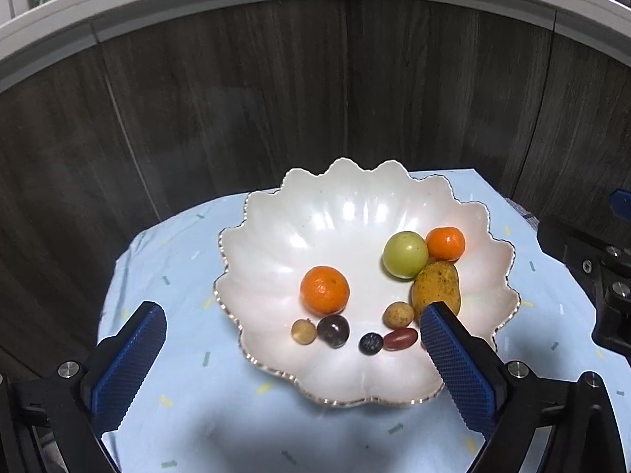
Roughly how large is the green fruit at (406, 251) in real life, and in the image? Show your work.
Physical size ≈ 4.8 cm
Edge pixels: (394, 276), (416, 233)
Size in pixels = √((416 − 394)² + (276 − 233)²) = 48 px
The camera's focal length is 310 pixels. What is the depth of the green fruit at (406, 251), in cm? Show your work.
Depth = focal length × physical size ÷ size in pixels = 310 × 4.8 ÷ 48 = 31.0 cm
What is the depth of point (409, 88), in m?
0.495
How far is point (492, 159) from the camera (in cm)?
43.5
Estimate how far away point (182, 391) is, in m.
0.237
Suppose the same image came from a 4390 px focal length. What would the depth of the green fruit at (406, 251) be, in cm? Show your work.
Depth = focal length × physical size ÷ size in pixels = 4390 × 4.8 ÷ 48 = 439.0 cm
